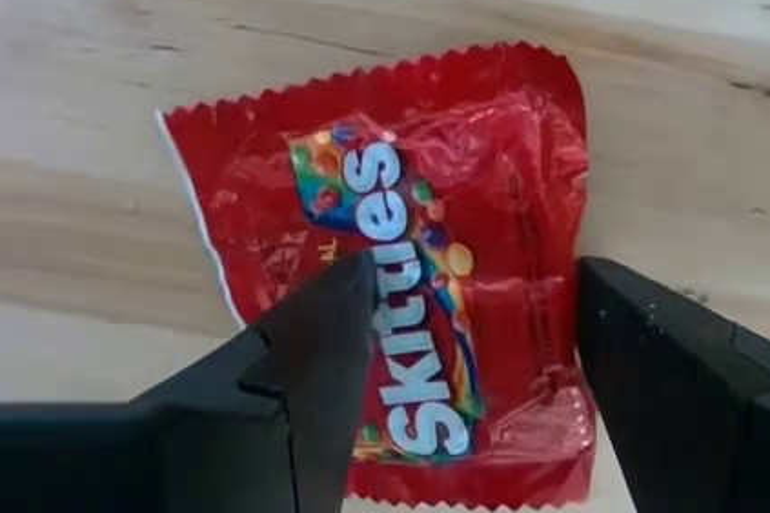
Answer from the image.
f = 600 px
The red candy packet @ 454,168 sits 2.7 centimeters from the gripper's fingertips.
